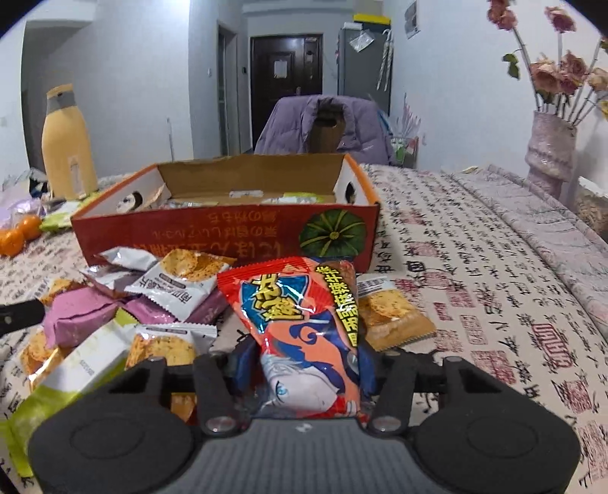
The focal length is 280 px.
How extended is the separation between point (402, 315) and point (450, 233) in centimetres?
21.7

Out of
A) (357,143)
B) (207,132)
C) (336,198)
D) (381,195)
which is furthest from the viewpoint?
(207,132)

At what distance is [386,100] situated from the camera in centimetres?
250.3

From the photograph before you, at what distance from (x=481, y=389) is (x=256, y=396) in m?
0.088

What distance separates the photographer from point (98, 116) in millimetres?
2167

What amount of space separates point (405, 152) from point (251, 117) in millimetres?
3384

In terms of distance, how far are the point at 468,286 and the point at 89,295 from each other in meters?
0.364

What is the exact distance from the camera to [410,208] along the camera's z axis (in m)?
0.416

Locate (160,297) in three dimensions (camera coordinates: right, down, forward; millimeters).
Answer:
(-101, 16, 180)

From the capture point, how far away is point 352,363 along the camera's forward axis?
0.120 meters

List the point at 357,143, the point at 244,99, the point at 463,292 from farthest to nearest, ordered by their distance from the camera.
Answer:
the point at 244,99, the point at 357,143, the point at 463,292

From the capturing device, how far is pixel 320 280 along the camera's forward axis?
0.553 feet

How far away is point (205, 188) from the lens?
0.443 m

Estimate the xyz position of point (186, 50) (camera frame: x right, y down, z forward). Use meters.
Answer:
(-1.138, -2.145, 1.882)

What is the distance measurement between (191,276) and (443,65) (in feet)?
5.858

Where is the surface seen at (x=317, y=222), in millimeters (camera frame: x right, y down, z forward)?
(11, -44, 236)

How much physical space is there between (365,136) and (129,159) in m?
2.717

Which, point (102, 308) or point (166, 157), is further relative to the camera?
point (166, 157)

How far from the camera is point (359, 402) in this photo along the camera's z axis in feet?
0.356

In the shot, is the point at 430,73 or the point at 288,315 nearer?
the point at 288,315

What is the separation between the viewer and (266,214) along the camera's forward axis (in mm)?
231

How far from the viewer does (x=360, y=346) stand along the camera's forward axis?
12.2 cm

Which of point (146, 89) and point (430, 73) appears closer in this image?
point (430, 73)
